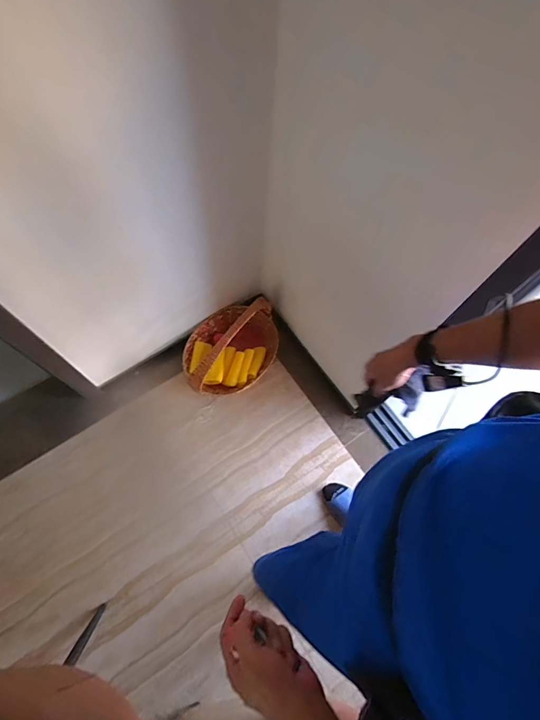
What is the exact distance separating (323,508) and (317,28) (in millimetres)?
1327

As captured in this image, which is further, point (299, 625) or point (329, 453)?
point (329, 453)

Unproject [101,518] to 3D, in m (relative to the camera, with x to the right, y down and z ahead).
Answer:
(-0.587, 0.553, 1.312)

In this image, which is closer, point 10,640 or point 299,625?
point 299,625

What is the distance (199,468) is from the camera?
1390 mm

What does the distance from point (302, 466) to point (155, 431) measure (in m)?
0.56

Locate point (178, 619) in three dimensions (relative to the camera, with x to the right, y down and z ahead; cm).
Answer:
(-29.4, 82.7, 120.5)

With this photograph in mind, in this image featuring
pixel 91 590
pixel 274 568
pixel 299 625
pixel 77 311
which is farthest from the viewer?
pixel 91 590

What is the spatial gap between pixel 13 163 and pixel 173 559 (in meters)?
1.20

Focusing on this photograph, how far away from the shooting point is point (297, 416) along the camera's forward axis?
1.47m

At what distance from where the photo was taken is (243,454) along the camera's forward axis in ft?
4.64

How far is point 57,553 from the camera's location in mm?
1265

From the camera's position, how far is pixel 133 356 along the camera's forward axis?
56.08 inches

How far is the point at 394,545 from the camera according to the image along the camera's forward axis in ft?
1.31

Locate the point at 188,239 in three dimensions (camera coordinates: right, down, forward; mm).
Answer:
(-263, -388, 1227)

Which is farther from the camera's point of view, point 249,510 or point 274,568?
point 249,510

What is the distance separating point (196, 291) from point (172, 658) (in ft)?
4.00

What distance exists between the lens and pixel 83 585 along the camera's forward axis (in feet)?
4.01

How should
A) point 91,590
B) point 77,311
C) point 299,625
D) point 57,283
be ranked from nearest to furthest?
point 299,625, point 57,283, point 77,311, point 91,590

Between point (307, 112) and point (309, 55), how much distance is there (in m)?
0.14

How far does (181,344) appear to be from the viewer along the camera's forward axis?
1503 millimetres

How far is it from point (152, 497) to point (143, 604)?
328mm

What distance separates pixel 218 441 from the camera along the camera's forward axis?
1424mm
